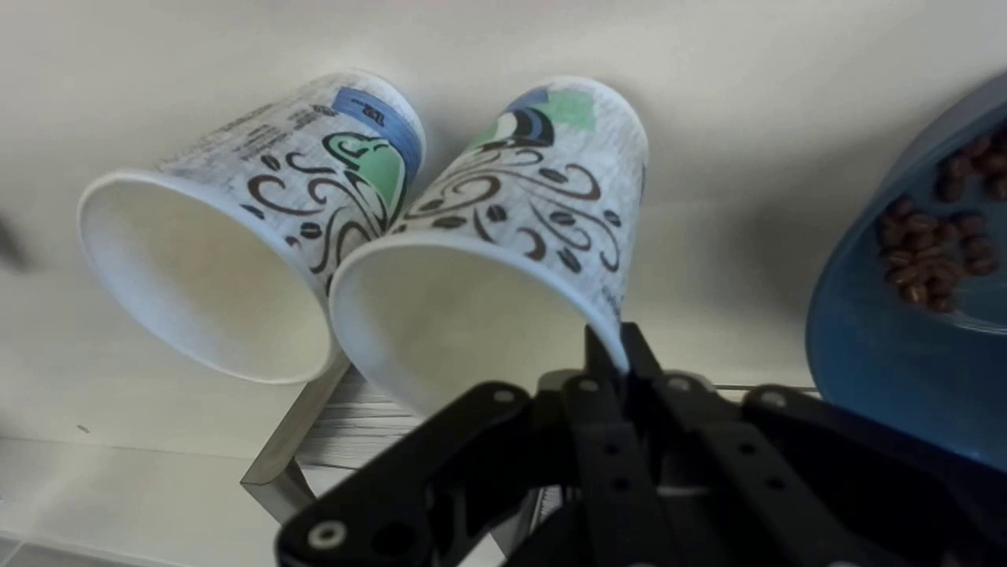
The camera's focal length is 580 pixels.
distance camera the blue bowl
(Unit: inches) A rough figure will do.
9 in.
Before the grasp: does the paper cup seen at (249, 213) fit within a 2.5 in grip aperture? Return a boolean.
False
